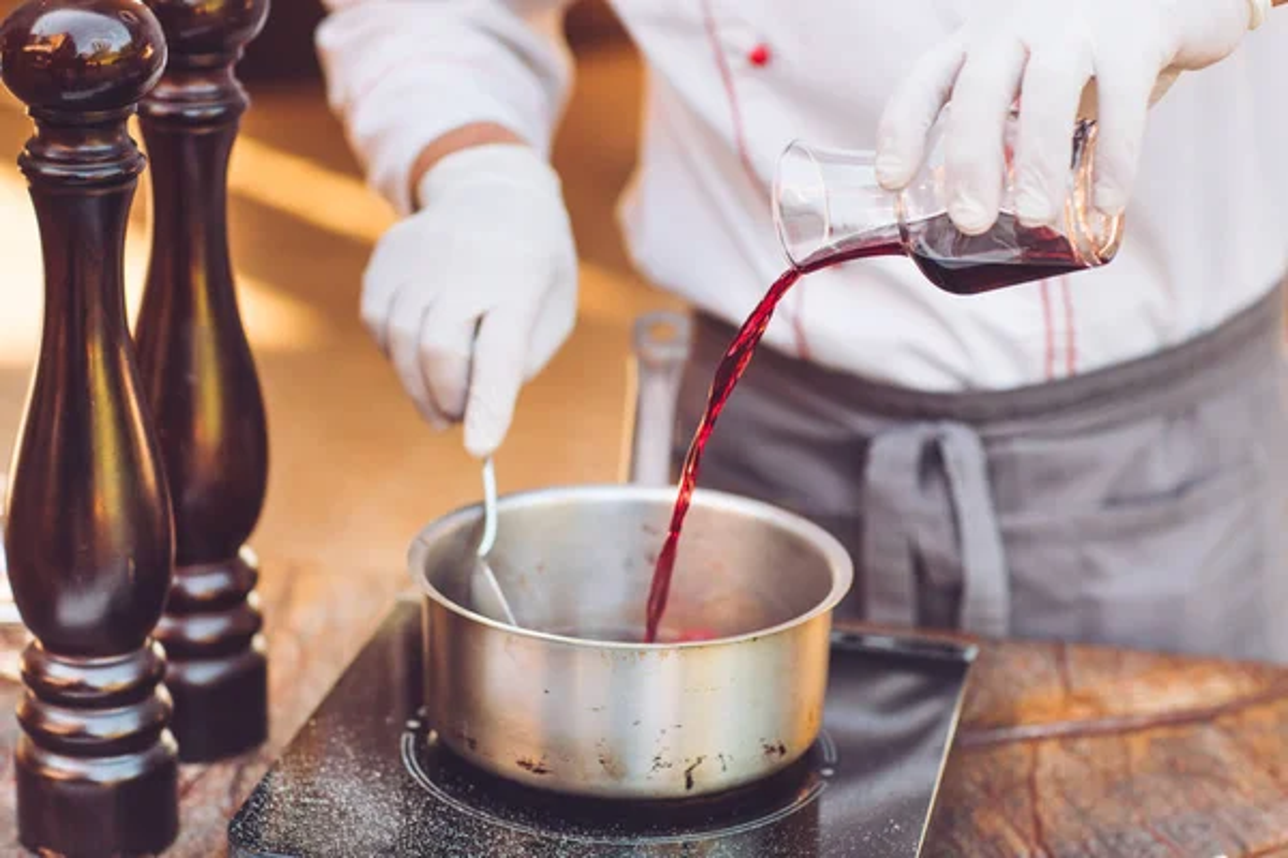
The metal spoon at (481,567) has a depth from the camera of 1.22 metres.
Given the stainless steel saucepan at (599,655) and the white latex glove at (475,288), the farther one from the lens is the white latex glove.
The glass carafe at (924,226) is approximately 0.07 metres in width.
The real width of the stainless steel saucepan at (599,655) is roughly 0.20 metres.
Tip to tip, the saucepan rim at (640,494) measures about 0.20 metres.
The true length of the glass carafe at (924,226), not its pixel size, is 0.15 metres.
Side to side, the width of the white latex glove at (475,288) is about 0.11 metres.
